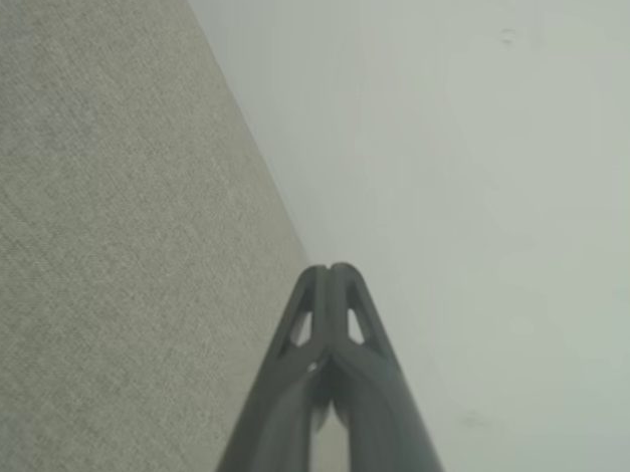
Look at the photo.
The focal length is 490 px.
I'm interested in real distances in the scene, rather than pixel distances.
Measured point to point, point (x=299, y=110) and point (x=399, y=220) are 20 cm apart.
The depth of point (x=11, y=320) is 18 cm.
Comparing how far point (x=599, y=303) and point (x=139, y=106) are from the camera, the farther is point (x=599, y=303).
In camera coordinates, point (x=299, y=110) has a depth of 61 cm.
In this image, the depth of point (x=106, y=42) is roughly 26 cm.
A string stretched from point (x=139, y=106) to point (x=599, y=303) would measure 73 cm.
